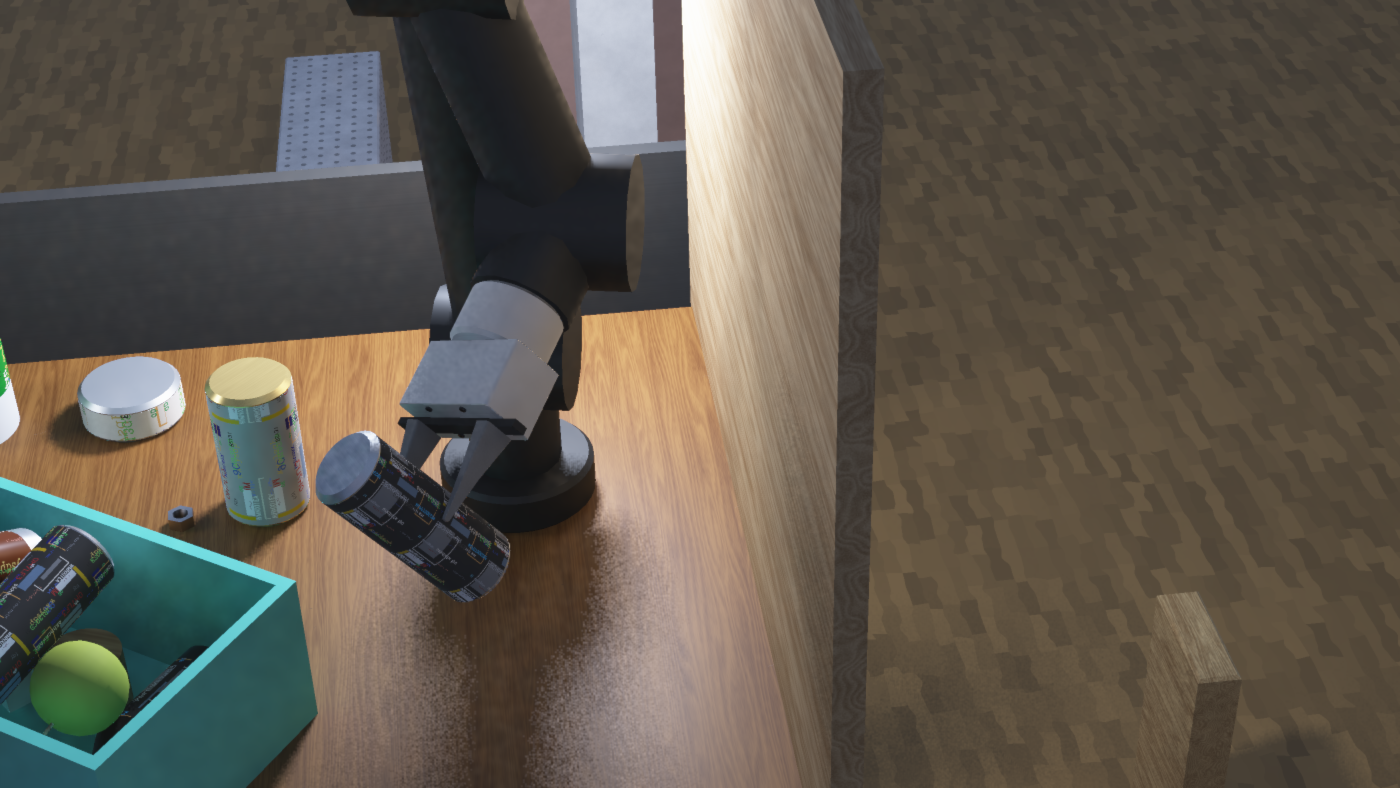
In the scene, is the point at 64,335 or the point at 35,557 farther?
the point at 64,335

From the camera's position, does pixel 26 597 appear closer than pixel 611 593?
Yes

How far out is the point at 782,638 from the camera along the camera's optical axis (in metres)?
1.459

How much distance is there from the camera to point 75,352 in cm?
199.0

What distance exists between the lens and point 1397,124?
4.195m

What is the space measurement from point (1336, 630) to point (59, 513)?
6.533 ft

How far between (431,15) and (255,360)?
0.419 m

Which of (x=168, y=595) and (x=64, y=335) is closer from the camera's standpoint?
(x=168, y=595)

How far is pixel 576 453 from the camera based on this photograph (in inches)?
66.32

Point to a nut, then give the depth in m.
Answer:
(181, 518), 1.667 m

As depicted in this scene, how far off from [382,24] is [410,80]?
3.385m

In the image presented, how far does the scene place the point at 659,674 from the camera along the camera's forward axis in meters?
1.520

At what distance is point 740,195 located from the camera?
4.846ft

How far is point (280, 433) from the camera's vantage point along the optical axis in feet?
5.343

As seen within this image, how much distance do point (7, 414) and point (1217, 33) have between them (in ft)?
10.995

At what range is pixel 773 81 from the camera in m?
1.259

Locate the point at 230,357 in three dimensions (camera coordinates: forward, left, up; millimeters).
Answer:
(1875, 414, 32)

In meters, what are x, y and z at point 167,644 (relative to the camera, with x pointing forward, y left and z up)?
(1.523, 0.382, -0.180)
